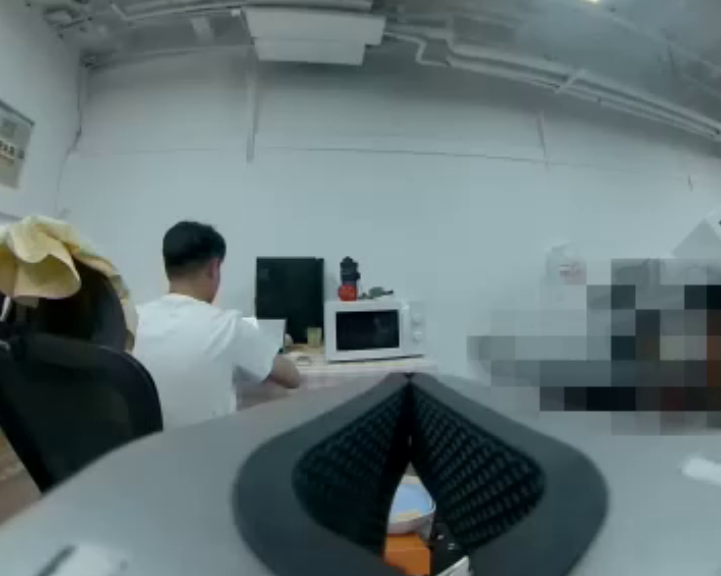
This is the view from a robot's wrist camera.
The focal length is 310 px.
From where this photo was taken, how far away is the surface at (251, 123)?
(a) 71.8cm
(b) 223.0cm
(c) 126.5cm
b
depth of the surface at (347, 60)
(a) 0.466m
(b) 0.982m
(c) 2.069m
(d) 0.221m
c
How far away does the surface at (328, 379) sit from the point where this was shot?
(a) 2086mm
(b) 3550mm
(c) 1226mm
c
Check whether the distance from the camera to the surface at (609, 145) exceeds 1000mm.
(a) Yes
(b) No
a
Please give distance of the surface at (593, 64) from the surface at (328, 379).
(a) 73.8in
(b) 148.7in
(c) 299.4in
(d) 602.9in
b
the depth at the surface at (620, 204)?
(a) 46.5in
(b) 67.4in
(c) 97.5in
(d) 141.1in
c
